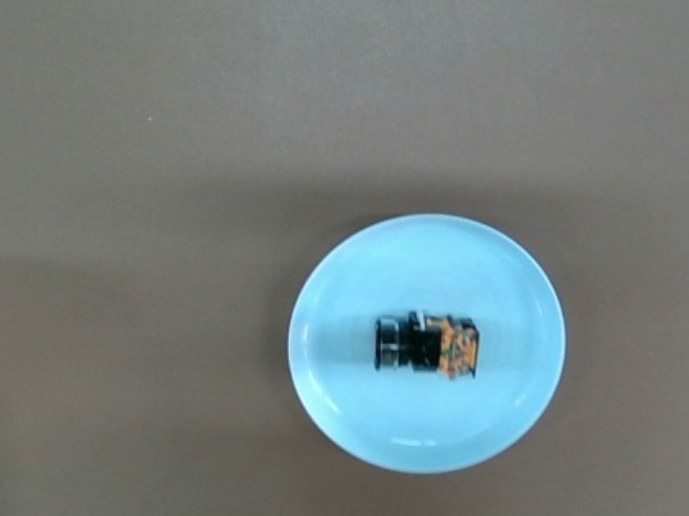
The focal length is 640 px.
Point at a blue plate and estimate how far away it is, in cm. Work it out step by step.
Pixel: (438, 264)
Opposite edges: (289, 344), (565, 344)
Size in pixels = 565 - 289 = 276 px
True size ≈ 18.3 cm
Depth = focal length * true size / size in pixels = 640 * 18.3 / 276 = 42.4 cm
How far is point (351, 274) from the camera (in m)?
0.419
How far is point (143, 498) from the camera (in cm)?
47.2
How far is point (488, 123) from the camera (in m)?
0.395
